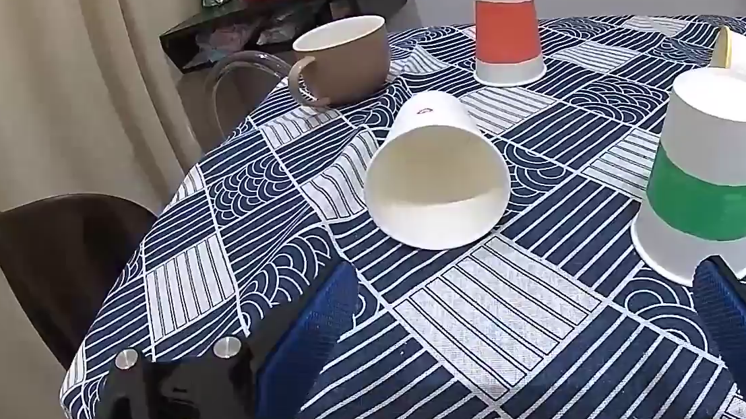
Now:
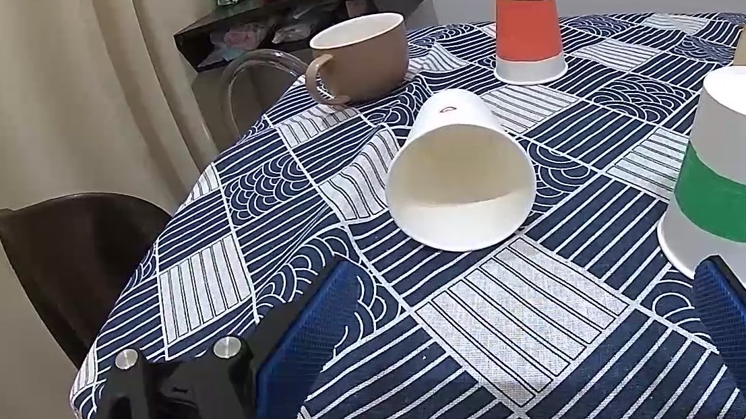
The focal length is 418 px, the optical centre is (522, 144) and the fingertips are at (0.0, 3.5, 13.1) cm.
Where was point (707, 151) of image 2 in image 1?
[677, 151]
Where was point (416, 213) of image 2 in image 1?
[394, 213]
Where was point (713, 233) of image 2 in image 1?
[685, 231]
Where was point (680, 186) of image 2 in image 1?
[652, 185]
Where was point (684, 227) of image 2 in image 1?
[656, 226]
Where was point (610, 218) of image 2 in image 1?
[585, 217]
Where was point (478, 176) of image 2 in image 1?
[454, 176]
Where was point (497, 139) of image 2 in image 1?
[473, 140]
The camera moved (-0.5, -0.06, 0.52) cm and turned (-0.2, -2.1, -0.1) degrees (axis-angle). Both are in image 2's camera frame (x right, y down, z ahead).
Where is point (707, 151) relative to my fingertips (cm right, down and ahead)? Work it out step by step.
Match in image 1: (677, 151)
Lens distortion: too large to triangulate
Estimated depth ≈ 16.2 cm
Right of the camera ≈ 7.7 cm
Down from the camera ≈ 0.3 cm
Offset = (right, down, depth) - fingertips = (7.7, 0.3, 16.2) - (0.0, 3.5, 13.1) = (7.7, -3.2, 3.1) cm
Is that point where the fingertips would close? no
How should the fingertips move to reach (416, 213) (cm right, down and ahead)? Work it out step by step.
Match in image 1: (394, 213)
Lens distortion: small
Without the rotation = (394, 213) rotated by (0.2, 2.1, 0.1) degrees = (411, 211)
Disparity in x = 411 - 416 = -5 px, too small to triangulate
Estimated depth ≈ 21.1 cm
Right of the camera ≈ -5.6 cm
Down from the camera ≈ 3.6 cm
Offset = (right, down, depth) - fingertips = (-5.6, 3.6, 21.1) - (0.0, 3.5, 13.1) = (-5.6, 0.1, 8.0) cm
Is that point where the fingertips would close? no
